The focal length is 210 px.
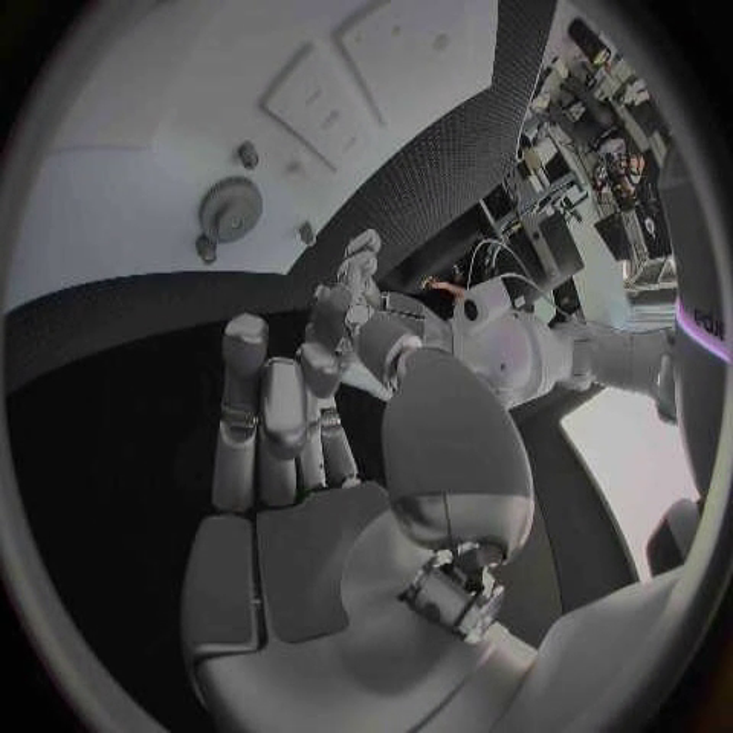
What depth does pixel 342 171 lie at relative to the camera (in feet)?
0.669

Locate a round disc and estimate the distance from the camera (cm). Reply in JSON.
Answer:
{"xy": [231, 203], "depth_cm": 13.9}

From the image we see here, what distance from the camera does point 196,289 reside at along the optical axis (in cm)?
21.4

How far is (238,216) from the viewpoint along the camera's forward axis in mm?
151

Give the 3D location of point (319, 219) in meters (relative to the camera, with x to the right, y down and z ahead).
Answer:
(-0.058, -0.167, 0.262)

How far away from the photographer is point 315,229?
27.7cm

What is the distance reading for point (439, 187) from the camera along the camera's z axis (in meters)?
0.346

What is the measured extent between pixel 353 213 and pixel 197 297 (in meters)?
0.256

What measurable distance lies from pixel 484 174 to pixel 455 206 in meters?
0.118

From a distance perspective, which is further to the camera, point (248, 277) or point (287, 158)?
point (248, 277)

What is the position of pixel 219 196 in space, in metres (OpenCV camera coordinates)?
(-0.119, -0.114, 0.126)

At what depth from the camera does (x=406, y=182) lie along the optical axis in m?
0.287

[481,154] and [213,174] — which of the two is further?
[481,154]

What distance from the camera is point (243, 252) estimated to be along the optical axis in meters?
0.222

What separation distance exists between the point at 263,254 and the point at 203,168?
0.484 ft

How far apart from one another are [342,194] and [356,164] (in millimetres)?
45

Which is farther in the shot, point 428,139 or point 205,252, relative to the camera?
point 428,139

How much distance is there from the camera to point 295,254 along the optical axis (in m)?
0.302
